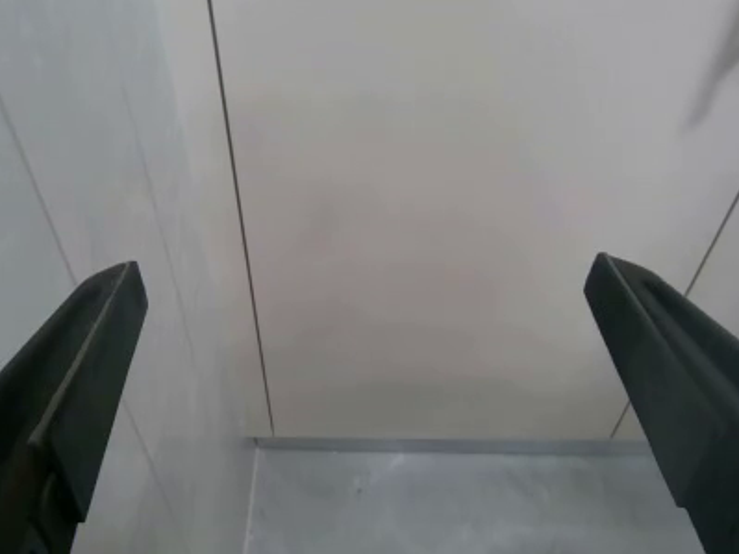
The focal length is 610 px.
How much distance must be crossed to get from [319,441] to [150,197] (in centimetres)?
53.8

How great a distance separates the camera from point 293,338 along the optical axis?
1.956ft

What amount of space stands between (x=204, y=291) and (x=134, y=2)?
237 millimetres

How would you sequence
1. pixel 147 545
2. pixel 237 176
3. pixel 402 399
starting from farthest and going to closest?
pixel 402 399
pixel 237 176
pixel 147 545

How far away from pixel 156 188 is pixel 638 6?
0.327 m

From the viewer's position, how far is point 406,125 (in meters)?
0.451

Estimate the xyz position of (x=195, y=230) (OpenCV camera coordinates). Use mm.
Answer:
(-137, -36, 467)

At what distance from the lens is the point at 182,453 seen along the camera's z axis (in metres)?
0.425

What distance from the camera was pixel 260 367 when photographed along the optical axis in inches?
24.56

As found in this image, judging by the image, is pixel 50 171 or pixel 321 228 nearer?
pixel 50 171

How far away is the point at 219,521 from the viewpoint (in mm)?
551

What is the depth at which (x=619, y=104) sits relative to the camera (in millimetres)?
452

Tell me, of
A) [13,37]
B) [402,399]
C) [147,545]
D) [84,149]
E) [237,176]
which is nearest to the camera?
[13,37]

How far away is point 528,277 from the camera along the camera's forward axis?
557 millimetres

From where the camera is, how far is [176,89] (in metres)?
0.416

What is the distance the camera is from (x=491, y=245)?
531mm

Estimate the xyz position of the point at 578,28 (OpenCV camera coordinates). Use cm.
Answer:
(13.6, -16.3, 41.4)

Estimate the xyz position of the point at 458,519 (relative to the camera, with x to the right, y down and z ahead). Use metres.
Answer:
(0.113, 0.311, 0.767)

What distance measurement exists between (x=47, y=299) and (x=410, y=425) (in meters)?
0.548

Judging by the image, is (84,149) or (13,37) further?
(84,149)

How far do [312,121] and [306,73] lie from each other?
0.117 ft

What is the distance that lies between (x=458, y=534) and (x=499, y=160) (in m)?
0.498

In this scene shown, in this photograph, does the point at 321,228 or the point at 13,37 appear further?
the point at 321,228
